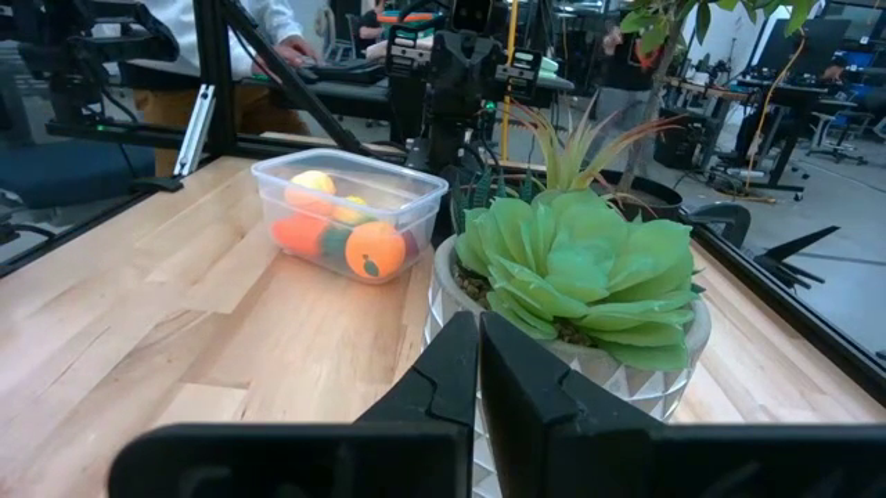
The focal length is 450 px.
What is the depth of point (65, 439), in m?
0.248
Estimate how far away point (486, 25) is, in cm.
53.1
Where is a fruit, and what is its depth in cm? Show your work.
Position in the image: (377, 244)
Endpoints: (345, 250), (404, 250)
Size in pixels = 404 − 345 = 59 px
True size ≈ 5.4 cm
Depth = focal length × true size ÷ size in pixels = 450 × 5.4 ÷ 59 = 41.2 cm
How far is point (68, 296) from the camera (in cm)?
35.7
